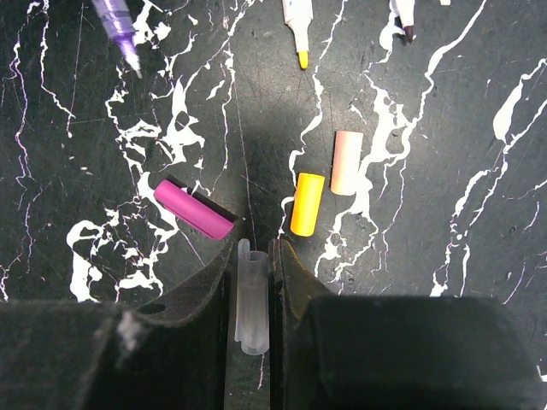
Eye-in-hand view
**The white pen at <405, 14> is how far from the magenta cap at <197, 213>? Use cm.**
13.2

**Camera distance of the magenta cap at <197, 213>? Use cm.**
16.7

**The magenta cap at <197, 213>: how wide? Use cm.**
1.2

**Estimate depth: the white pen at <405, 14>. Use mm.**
147

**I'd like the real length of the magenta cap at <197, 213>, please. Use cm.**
4.1

